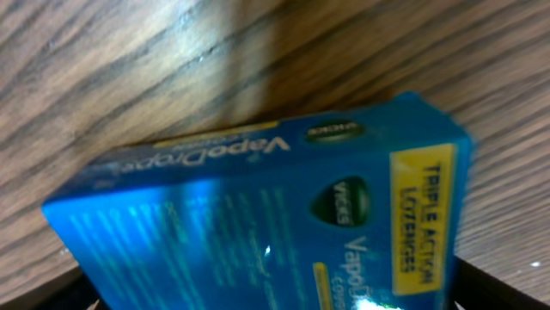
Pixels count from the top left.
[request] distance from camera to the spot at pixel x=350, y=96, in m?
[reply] Around 0.072 meters.
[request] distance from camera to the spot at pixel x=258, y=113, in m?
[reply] Around 0.075 meters.
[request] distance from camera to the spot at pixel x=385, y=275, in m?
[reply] Around 0.064 meters.
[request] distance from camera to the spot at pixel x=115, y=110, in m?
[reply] Around 0.074 meters.
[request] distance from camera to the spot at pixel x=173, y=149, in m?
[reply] Around 0.071 meters.
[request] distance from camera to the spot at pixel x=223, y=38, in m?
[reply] Around 0.066 meters.
